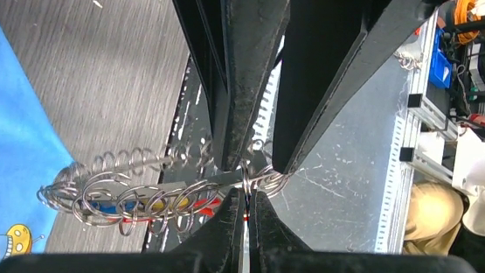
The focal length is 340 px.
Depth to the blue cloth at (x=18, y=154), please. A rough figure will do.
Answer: 25 cm
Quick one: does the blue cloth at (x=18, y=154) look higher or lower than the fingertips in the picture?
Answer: higher
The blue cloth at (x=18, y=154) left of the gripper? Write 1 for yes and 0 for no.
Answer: 1
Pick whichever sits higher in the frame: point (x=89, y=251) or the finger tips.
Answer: the finger tips
